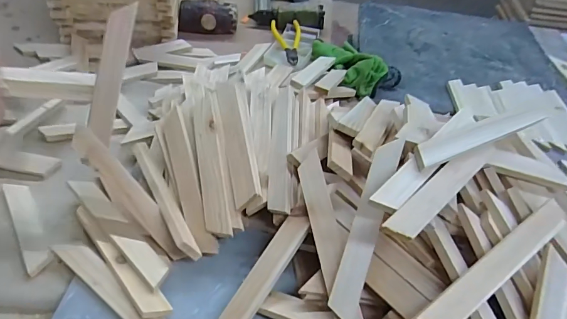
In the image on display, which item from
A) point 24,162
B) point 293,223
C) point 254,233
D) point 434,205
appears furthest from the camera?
point 24,162

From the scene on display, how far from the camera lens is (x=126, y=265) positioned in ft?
1.396

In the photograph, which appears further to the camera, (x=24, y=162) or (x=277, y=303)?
(x=24, y=162)

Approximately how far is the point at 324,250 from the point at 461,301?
0.126m

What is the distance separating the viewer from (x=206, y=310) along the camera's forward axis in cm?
41.5

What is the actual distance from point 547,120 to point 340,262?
488mm

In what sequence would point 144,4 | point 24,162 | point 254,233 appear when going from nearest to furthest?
1. point 254,233
2. point 24,162
3. point 144,4

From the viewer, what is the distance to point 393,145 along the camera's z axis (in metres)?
0.424

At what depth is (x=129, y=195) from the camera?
0.445 m

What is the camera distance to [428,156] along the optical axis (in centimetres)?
41.4

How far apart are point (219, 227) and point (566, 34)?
0.988m

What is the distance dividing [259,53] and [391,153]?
42.6cm

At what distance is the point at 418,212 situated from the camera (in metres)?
0.364

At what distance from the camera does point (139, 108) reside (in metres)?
0.630

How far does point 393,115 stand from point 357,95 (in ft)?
0.665

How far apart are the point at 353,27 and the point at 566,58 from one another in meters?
0.438

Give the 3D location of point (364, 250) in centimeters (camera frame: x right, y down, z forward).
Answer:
(7.7, 8.6, 39.3)

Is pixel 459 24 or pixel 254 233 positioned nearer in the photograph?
pixel 254 233

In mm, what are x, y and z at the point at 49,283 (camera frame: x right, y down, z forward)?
(-243, 128, 431)

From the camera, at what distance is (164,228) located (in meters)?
0.449

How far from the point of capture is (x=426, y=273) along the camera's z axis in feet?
1.278

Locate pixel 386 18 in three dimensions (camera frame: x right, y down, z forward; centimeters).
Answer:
(22.7, -30.9, 91.3)

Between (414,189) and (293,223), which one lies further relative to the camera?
(293,223)
